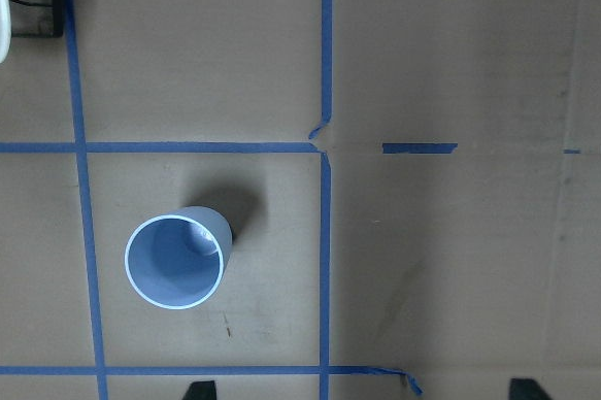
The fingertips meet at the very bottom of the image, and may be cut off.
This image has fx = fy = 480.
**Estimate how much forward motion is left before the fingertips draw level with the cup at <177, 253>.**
30.5 cm.

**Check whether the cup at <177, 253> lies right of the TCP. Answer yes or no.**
No.

